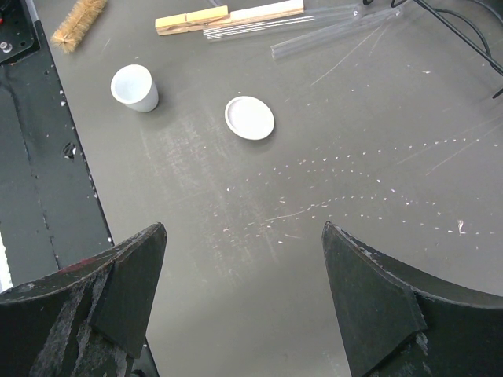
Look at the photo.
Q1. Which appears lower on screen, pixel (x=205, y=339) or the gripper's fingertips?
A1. pixel (x=205, y=339)

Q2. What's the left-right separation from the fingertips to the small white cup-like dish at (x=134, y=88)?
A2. 0.123 meters left

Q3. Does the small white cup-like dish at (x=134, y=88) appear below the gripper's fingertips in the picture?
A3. no

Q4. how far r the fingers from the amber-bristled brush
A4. 0.389 meters

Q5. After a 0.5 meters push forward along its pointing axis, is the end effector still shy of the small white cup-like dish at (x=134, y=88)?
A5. no

